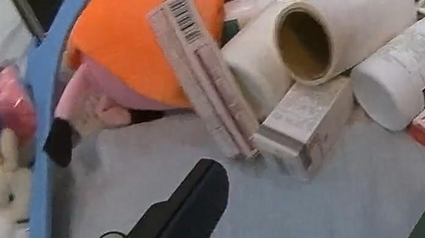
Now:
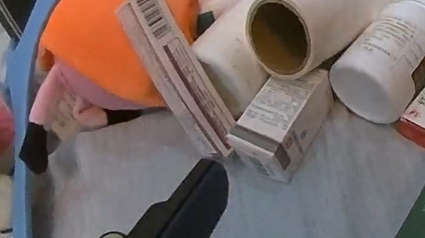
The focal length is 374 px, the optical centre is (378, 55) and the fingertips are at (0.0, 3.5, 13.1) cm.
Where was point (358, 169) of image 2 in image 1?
[375, 172]
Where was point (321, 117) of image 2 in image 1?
[342, 122]
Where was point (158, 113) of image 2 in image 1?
[183, 114]
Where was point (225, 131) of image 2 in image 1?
[250, 132]
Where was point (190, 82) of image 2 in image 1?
[219, 85]
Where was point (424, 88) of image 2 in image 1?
out of view
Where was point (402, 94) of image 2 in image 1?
[417, 102]
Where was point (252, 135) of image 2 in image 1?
[278, 135]
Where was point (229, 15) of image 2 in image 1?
[256, 23]
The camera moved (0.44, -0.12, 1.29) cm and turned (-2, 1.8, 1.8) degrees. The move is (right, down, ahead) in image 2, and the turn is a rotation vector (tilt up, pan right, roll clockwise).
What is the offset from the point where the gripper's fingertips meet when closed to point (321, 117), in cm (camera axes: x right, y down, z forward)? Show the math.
Same point in image 1: (342, 122)
Lens distortion: too large to triangulate
Estimated depth: about 20.8 cm
Right of the camera = (x - centre x) * depth / focal length = (321 - 378) * 20.8 / 374 = -3.2 cm
Down from the camera = (y - centre y) * depth / focal length = (117 - 55) * 20.8 / 374 = 3.4 cm
From the fingertips = (right, down, depth) - fingertips = (-3.2, 3.4, 20.8) - (0.0, 3.5, 13.1) = (-3.2, -0.1, 7.7) cm
Is that point where the fingertips would close? no
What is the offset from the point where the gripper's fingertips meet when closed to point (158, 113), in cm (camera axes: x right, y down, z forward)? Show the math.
Same point in image 1: (183, 114)
Lens distortion: too large to triangulate
Estimated depth: about 22.0 cm
Right of the camera: about -15.0 cm
Down from the camera: about 3.9 cm
From the fingertips = (right, down, depth) - fingertips = (-15.0, 3.9, 22.0) - (0.0, 3.5, 13.1) = (-15.0, 0.4, 8.9) cm
Is that point where the fingertips would close? no
